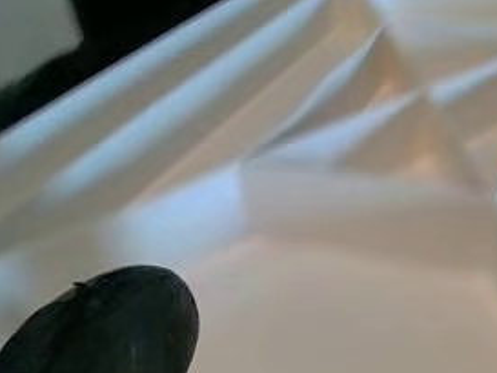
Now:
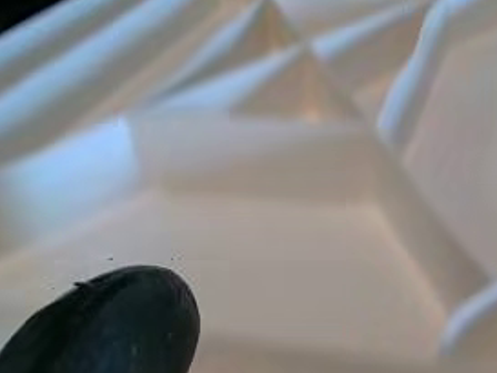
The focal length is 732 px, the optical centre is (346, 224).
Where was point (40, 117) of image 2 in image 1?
[155, 154]
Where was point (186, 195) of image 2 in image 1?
[294, 251]
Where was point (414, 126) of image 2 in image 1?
out of view
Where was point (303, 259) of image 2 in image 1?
[412, 339]
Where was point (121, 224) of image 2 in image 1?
[228, 279]
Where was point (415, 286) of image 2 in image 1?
out of view
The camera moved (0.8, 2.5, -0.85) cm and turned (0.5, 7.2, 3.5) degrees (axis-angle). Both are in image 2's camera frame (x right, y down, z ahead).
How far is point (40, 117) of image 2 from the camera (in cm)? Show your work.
Same point in image 1: (155, 154)
Lens distortion: small
With the camera's turn undone = (155, 154) rotated by (-0.5, -7.2, -3.5) degrees = (49, 173)
Parallax in y = 173 - 117 = 56 px
Pixels from centre = 173 - 224 = -51 px
Depth = (focal length * move down - pixels from centre * move ahead) / parallax = (732 * 2.5 - (-51) * (-0.85)) / 56 = (1830 - 43.35) / 56 = 1786.65 / 56 = 31.9 cm
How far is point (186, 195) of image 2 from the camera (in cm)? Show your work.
Same point in image 1: (294, 251)
Lens distortion: small
With the camera's turn undone = (294, 251) rotated by (-0.5, -7.2, -3.5) degrees = (202, 264)
Parallax in y = 264 - 195 = 69 px
Pixels from centre = 264 - 224 = 40 px
Depth = (focal length * move down - pixels from centre * move ahead) / parallax = (732 * 2.5 - 40 * (-0.85)) / 69 = (1830 - (-34)) / 69 = 1864 / 69 = 27.0 cm
